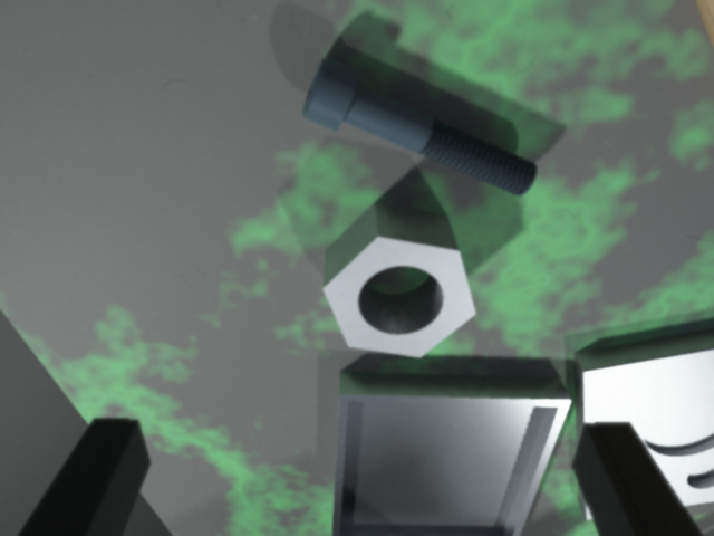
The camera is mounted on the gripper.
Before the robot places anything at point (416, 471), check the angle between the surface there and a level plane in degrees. 0
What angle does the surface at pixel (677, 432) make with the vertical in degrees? 90
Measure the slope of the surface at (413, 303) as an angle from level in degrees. 90
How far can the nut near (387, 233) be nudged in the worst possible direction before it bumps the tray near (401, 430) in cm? 2.6
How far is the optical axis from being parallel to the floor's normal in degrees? 33
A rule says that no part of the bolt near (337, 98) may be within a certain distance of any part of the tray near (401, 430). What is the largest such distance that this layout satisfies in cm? 7.5
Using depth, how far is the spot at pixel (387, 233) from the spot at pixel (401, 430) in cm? 9.6
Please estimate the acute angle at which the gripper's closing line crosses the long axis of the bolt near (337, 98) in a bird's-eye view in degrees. 24
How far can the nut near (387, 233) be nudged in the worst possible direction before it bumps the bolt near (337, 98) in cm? 1.6
